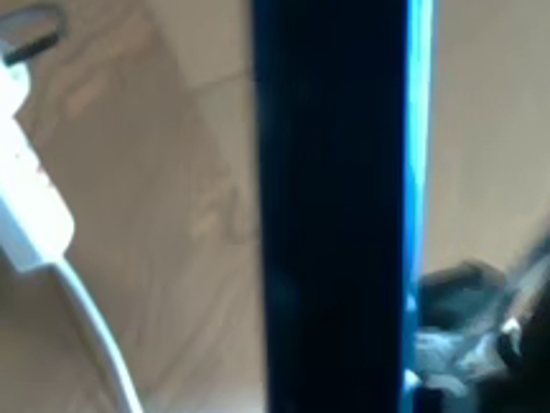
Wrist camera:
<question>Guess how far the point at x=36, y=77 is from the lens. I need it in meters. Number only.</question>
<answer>0.693</answer>
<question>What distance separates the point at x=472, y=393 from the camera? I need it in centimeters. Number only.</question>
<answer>30.3</answer>
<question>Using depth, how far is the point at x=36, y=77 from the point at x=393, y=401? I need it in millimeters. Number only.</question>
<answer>674</answer>
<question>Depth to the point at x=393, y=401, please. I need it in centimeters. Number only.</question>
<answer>6.0</answer>
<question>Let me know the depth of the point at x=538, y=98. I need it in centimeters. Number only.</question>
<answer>91.4</answer>
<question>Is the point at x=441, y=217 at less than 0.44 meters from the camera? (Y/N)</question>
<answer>N</answer>
